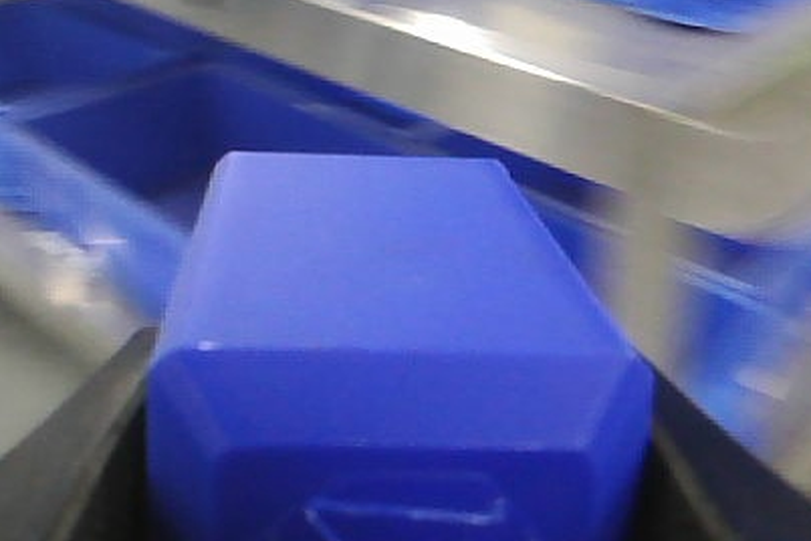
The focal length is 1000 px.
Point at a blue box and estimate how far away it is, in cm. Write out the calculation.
Location: (386, 289)
Edges: (148, 411), (650, 411)
Apparent span = 650 − 148 = 502 px
Physical span ≈ 4.6 cm
Distance = focal length × physical span / apparent span = 1000 × 4.6 / 502 = 9.2 cm
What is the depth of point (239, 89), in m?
1.551
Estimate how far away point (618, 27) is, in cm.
71.7
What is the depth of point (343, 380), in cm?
8.8
